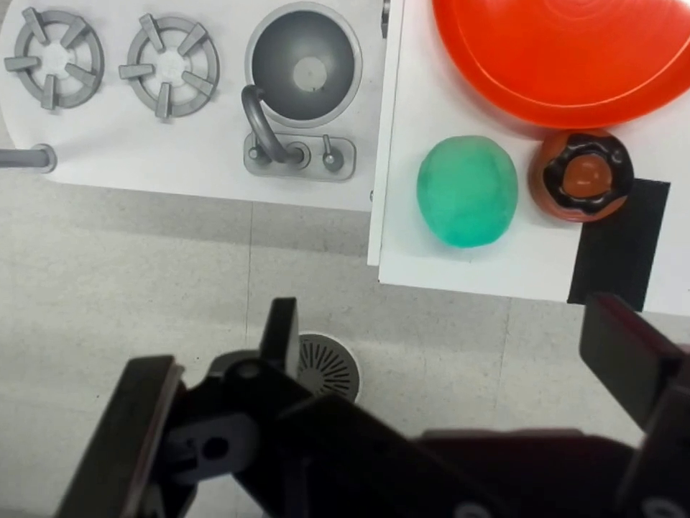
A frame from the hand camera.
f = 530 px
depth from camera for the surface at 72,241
About 127.0 centimetres.
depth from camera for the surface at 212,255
About 123.6 centimetres.
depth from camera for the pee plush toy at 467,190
About 30.4 centimetres.
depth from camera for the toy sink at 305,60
About 74.6 centimetres.
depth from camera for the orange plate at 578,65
About 33.0 centimetres.
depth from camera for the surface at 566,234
About 35.3 centimetres.
